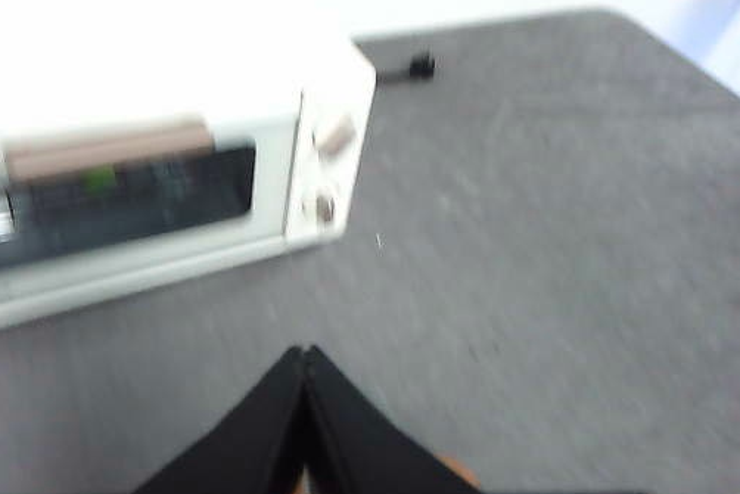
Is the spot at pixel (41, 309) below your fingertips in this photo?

no

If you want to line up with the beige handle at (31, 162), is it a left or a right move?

left

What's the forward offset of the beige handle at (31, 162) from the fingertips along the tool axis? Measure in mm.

309

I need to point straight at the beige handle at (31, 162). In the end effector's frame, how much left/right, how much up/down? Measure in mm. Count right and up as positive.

[-173, -36]

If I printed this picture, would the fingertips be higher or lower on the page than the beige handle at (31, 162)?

lower

